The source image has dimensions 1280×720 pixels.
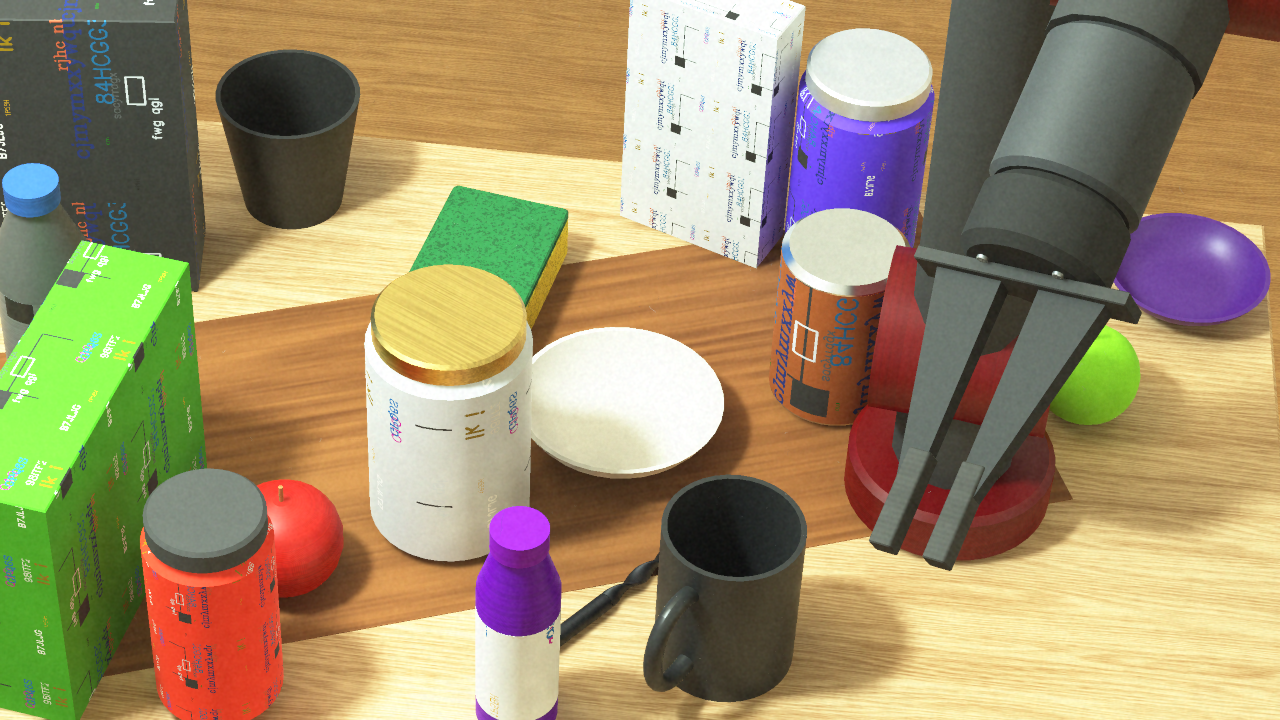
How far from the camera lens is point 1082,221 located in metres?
1.139

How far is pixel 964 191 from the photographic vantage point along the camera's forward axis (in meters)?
1.439

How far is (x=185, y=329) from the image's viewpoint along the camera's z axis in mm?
1545

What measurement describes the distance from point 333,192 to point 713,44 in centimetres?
26.4

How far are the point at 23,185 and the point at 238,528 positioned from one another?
0.259 m

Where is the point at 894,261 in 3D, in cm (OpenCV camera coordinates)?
(13.6, -5.3, 155.4)

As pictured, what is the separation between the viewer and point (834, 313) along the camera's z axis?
1623 mm

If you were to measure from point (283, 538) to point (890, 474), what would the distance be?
338 millimetres

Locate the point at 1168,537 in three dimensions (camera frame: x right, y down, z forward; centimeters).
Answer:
(29.8, 10.0, 163.5)

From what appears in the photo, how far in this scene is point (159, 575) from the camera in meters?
1.431

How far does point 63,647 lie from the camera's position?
4.796 feet

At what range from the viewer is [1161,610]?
62.80 inches

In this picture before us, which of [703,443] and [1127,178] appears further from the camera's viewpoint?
[703,443]

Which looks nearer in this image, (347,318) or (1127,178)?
(1127,178)

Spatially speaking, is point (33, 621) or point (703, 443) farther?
point (703, 443)

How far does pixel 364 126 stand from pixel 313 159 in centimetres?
148.3

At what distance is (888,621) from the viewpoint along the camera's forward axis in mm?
1581
